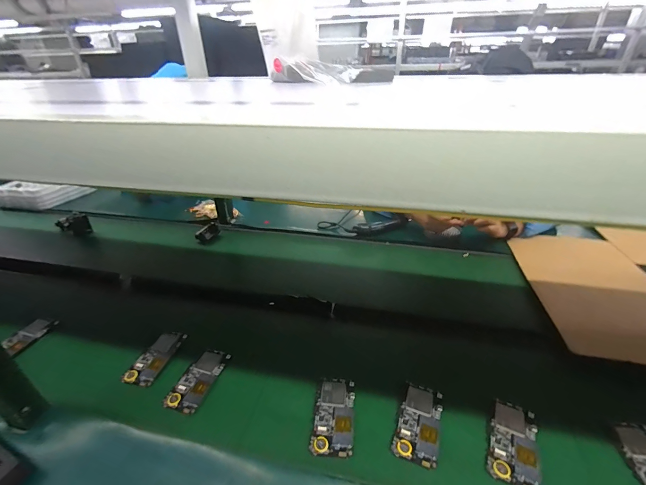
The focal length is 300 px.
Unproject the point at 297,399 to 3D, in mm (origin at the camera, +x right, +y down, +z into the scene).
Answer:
(-44, 271, 525)

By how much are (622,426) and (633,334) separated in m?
0.210

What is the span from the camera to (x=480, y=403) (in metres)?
0.544

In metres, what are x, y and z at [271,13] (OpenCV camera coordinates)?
(-0.093, -0.415, 0.551)

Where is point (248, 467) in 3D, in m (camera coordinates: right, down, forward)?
(-0.106, 0.317, 0.429)

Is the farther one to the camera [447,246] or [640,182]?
[447,246]

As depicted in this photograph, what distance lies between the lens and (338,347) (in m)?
0.654

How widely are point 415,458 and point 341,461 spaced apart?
0.350 ft

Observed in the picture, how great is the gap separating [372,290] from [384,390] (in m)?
0.239

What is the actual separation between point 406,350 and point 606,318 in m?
0.415

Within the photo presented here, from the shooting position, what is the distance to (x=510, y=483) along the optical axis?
0.416 meters

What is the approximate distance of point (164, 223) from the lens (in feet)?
3.620

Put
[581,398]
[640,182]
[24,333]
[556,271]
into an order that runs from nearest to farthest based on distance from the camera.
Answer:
[640,182]
[581,398]
[24,333]
[556,271]

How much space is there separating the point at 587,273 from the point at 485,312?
1.085 ft

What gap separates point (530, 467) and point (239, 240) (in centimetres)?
88.0

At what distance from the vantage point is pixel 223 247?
0.984 m

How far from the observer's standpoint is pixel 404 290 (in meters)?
0.746

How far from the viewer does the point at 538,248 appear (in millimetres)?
885

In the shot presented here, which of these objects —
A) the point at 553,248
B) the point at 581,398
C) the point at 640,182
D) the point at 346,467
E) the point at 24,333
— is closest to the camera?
the point at 640,182

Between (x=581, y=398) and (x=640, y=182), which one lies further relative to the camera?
(x=581, y=398)

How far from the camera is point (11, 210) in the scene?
1.266 m

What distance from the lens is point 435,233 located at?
37.28 inches

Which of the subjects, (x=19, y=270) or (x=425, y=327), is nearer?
(x=425, y=327)
